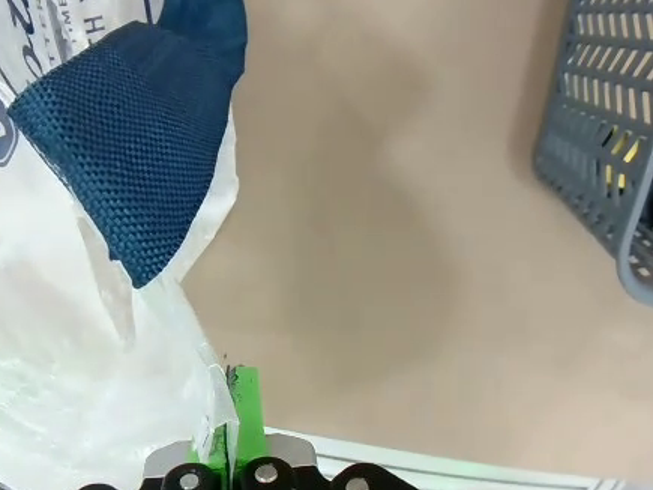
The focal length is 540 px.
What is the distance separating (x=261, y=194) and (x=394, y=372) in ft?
0.508

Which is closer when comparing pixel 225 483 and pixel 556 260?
pixel 225 483

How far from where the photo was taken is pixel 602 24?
9.04 inches

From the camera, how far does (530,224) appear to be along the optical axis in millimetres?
337

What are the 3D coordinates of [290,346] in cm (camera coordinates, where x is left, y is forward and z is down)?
(2.4, 36.8, 6.9)

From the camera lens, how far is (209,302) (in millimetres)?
357

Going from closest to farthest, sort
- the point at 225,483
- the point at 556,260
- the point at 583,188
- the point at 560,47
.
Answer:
1. the point at 225,483
2. the point at 583,188
3. the point at 560,47
4. the point at 556,260

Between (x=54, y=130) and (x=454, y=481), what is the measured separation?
1.982 ft

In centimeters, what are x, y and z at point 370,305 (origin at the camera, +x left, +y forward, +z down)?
(-2.9, 35.7, 4.0)

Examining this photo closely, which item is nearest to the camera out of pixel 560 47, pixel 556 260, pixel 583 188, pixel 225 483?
pixel 225 483

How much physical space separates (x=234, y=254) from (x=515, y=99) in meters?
0.201

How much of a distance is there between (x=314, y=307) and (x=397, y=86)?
0.496 ft

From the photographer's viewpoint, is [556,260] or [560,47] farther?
[556,260]

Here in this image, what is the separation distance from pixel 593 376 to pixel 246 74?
33.0 cm

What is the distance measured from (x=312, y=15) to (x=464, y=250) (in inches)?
6.75

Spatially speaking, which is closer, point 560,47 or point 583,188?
point 583,188

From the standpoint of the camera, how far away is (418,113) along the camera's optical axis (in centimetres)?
31.4

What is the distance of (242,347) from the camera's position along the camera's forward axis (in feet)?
1.208

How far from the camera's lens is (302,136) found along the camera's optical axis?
0.319m

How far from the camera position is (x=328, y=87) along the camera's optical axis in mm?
309

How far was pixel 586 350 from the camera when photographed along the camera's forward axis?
0.371m

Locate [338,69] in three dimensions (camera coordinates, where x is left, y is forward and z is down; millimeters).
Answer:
(-8, 305, -102)

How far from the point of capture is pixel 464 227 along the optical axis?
1.109 ft
